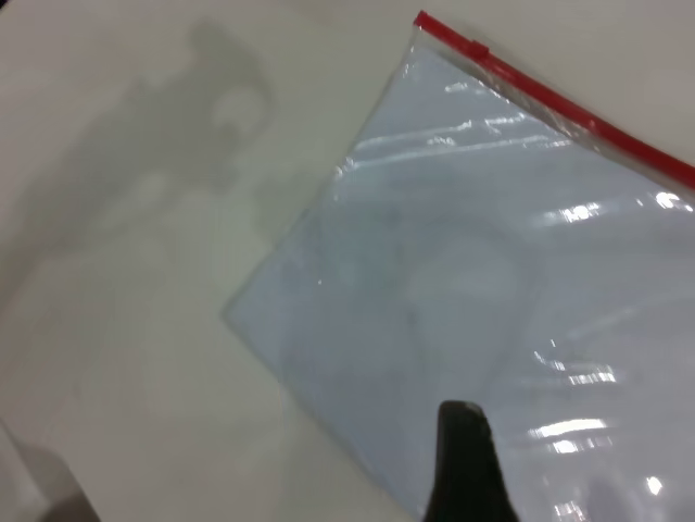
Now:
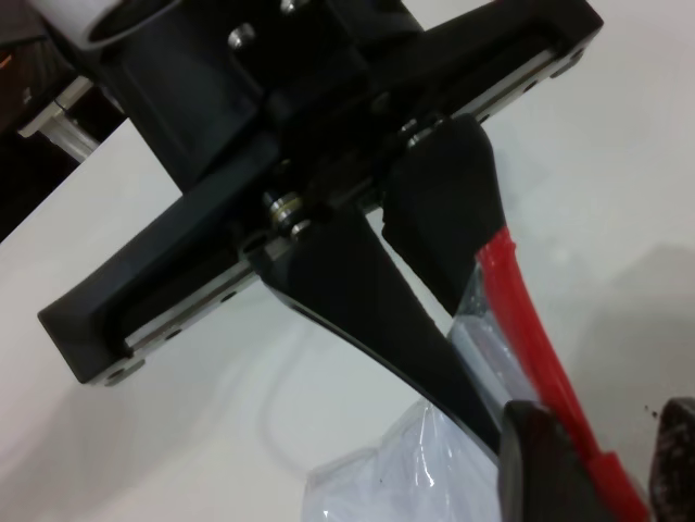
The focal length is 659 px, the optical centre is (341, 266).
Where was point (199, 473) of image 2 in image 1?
[173, 297]
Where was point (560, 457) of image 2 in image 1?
on the gripper
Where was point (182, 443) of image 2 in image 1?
[152, 280]
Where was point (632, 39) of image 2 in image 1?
out of view
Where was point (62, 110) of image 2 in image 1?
out of view
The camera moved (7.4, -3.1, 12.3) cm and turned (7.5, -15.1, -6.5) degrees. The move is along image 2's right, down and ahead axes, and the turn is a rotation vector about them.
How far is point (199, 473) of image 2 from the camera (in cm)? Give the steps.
Match in image 1: (173, 297)
Lens distortion: small
Without the rotation = (173, 297) rotated by (-7.5, 15.1, 6.5) degrees = (342, 373)
Shift in x = 342 − 199 = 143 px
Pixels from centre = 342 − 341 = 1 px
Depth = (focal length × move right − pixels from centre × move ahead) / shift = (659 × 7.4 − 1 × 12.3) / 143 = (4876.6 − 12.3) / 143 = 4864.3 / 143 = 34.0 cm
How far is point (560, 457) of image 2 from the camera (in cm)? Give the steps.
Match in image 1: it moves with the camera, so can't triangulate
Estimated depth ≈ 10.2 cm
